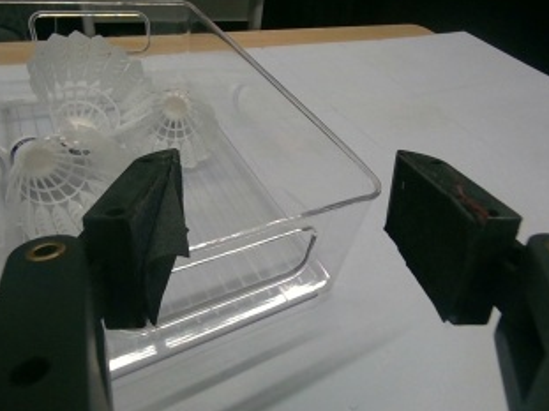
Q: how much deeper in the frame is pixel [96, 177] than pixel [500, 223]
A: About 16.1cm.
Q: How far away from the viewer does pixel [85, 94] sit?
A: About 23.2cm.
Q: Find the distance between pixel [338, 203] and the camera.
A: About 16.0cm.
